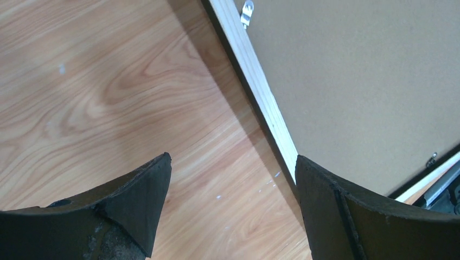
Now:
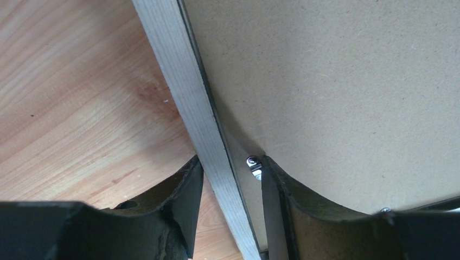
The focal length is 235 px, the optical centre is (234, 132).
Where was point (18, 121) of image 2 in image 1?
out of view
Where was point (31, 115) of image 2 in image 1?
out of view
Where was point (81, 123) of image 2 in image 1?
out of view
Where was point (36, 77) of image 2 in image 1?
out of view
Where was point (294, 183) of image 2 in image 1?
on the gripper
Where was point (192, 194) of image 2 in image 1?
on the gripper
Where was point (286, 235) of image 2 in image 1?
on the gripper
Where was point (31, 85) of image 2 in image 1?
out of view
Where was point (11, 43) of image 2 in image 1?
out of view
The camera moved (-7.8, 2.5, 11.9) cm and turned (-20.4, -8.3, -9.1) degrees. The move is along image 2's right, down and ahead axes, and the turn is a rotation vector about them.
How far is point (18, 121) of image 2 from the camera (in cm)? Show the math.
Match in image 1: out of view, so can't triangulate
Estimated depth ≈ 11.9 cm
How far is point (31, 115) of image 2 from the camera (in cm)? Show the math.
Match in image 1: out of view, so can't triangulate
Estimated depth ≈ 11.9 cm
